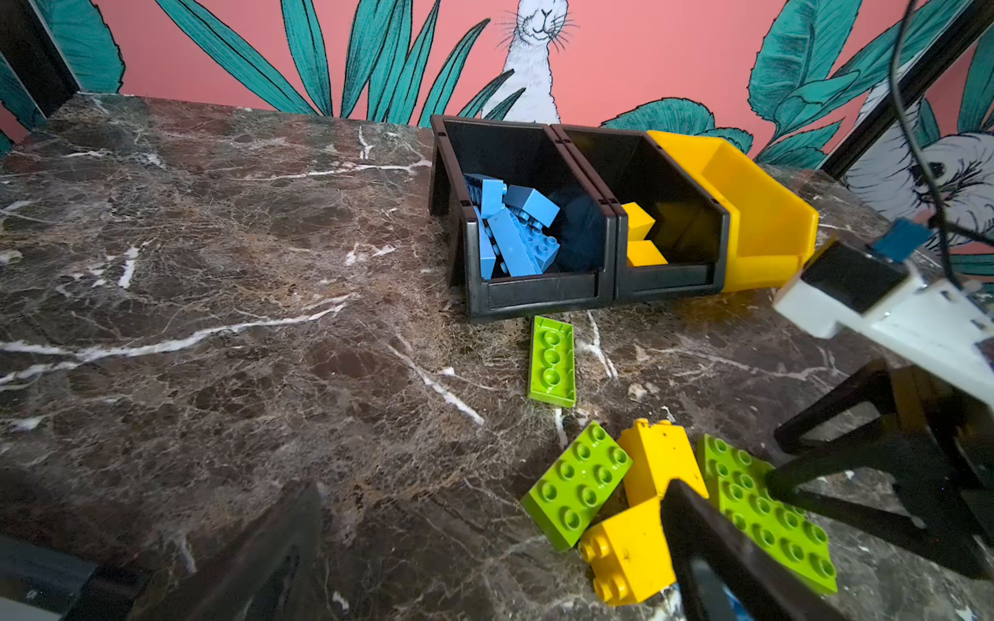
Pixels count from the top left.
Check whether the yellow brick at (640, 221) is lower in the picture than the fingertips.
no
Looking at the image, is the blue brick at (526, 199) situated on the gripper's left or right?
right
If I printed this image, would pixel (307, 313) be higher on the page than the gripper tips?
yes
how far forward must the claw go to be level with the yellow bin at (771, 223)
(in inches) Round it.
around 12 in
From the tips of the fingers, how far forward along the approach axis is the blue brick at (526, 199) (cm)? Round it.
around 25 cm
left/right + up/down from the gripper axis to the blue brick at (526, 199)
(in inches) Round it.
right: 2 in and up: 1 in
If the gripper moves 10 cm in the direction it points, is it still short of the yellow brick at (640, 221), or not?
yes
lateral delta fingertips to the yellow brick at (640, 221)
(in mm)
right: 161 mm
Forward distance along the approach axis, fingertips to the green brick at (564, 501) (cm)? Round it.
around 6 cm
